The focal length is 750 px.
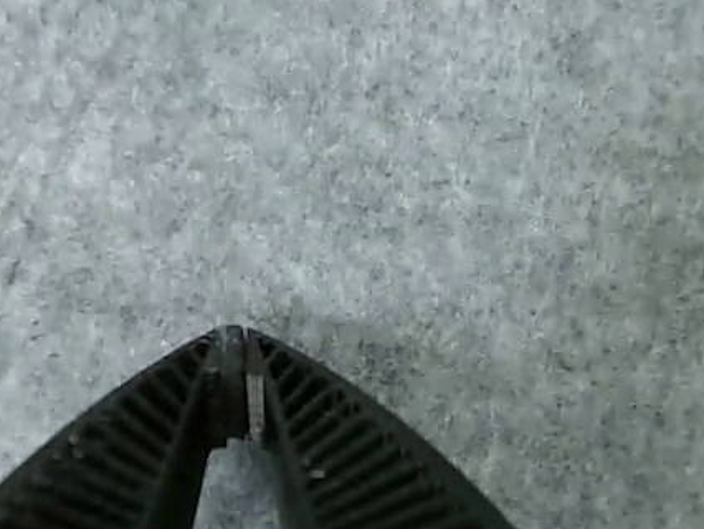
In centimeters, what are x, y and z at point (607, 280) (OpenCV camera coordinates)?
(4.5, 0.3, 14.1)

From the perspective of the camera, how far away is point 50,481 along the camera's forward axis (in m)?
0.090

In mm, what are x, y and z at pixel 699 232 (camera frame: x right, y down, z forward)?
(62, -6, 143)

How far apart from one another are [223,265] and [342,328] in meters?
0.024

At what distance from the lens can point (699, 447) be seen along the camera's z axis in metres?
0.141

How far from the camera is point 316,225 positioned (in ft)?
0.449

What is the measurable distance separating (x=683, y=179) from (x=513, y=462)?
2.34 inches

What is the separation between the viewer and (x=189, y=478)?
0.342 ft

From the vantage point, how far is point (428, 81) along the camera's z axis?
0.140 meters

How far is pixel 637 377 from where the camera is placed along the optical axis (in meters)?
0.141

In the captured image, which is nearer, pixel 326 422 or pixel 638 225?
pixel 326 422

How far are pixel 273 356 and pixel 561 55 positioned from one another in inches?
3.05

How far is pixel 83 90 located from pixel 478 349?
8.6 cm

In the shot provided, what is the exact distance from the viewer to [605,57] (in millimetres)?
143

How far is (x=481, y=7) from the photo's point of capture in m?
0.142

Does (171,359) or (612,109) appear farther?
(612,109)

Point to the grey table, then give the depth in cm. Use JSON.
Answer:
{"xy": [425, 86], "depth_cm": 14.0}
